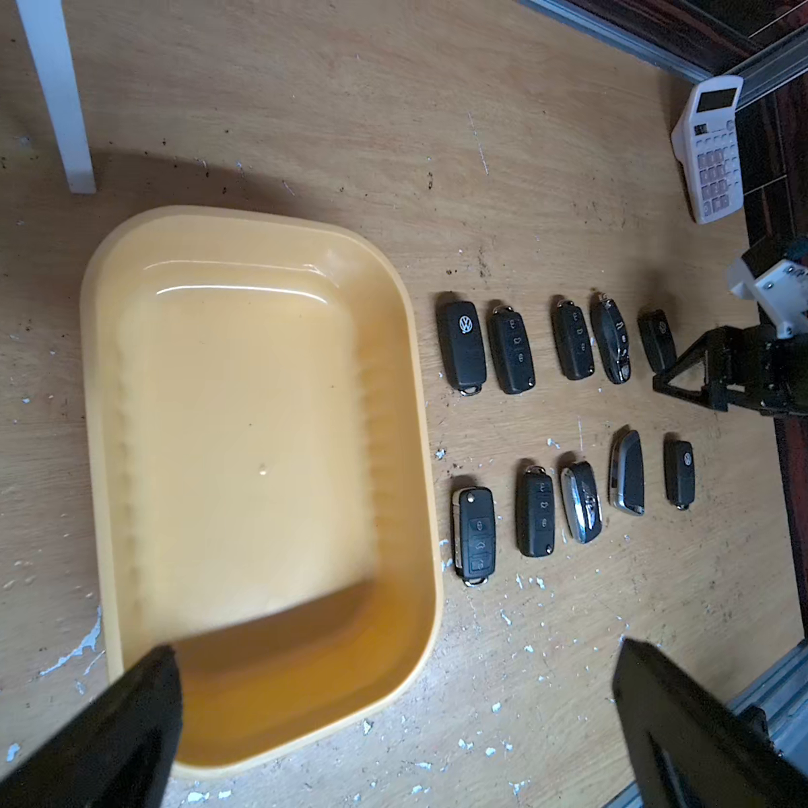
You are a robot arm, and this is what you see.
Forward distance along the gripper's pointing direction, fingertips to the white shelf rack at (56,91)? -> About 5.9 inches
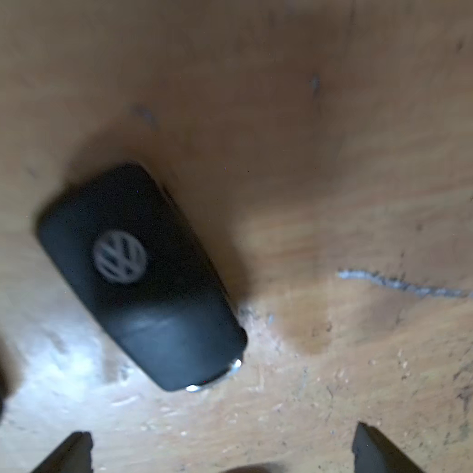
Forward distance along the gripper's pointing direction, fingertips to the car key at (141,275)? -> About 0.2 inches
